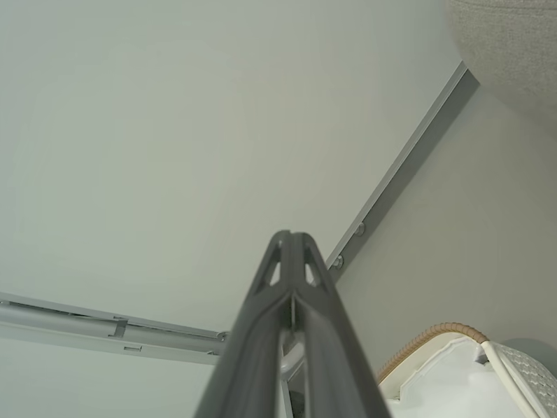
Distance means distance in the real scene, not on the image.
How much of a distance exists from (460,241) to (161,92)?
0.577 meters

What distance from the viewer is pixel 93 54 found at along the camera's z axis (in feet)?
1.733

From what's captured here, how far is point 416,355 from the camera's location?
448 mm

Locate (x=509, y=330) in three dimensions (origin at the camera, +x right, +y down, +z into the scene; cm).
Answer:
(33.0, 17.5, 48.0)

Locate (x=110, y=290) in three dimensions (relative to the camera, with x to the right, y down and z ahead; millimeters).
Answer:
(-390, 189, 793)

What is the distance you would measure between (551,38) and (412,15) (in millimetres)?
416

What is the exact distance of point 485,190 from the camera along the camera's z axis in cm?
58.4

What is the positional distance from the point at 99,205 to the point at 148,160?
14.1 centimetres

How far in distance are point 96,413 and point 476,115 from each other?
2.966ft

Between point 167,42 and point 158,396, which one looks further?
point 158,396

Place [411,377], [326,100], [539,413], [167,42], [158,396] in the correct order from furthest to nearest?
1. [158,396]
2. [326,100]
3. [167,42]
4. [411,377]
5. [539,413]

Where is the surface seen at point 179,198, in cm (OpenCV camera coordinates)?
(-19.8, -2.0, 69.2)

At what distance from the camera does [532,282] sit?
469 mm

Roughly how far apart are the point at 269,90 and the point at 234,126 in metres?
0.089

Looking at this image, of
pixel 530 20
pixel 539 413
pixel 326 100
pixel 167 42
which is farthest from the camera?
pixel 326 100

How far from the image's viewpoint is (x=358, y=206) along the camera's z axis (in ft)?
2.509

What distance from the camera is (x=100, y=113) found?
0.577 meters

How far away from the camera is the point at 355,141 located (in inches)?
26.59

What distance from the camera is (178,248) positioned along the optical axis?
760 mm

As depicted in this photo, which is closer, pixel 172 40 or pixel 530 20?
pixel 530 20

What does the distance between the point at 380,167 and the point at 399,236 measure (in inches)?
6.24

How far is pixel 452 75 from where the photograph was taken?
628 millimetres

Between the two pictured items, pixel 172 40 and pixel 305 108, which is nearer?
pixel 172 40
